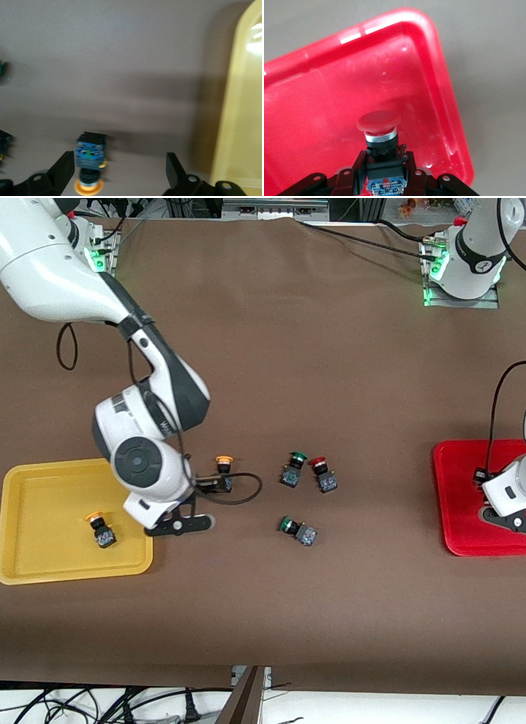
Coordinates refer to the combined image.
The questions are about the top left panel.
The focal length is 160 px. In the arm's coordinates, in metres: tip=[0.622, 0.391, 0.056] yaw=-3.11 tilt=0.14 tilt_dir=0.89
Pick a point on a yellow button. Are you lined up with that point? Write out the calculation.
Yellow button: pixel (91, 157)
Where the gripper would land: (127, 133)
Offset right in the picture: about -0.044 m
Offset up in the picture: about -0.022 m
Picture right, in the arm's axes = (cos(yaw), sin(yaw)) = (cos(-3.11), sin(-3.11)) = (-1.000, -0.032)
Picture up, in the arm's axes = (-sin(yaw), cos(yaw)) = (0.032, -1.000)
Move = offset right * picture right + offset up * picture up = -0.044 * (-1.000, -0.032) + (-0.022) * (0.032, -1.000) = (0.043, 0.023) m
New position = tip + move = (0.622, 0.391) + (0.043, 0.023) = (0.665, 0.414) m
Distance to move = sqrt(0.043^2 + 0.023^2) = 0.049 m
Lined up (within 0.02 m)? 0.049 >= 0.02, so no
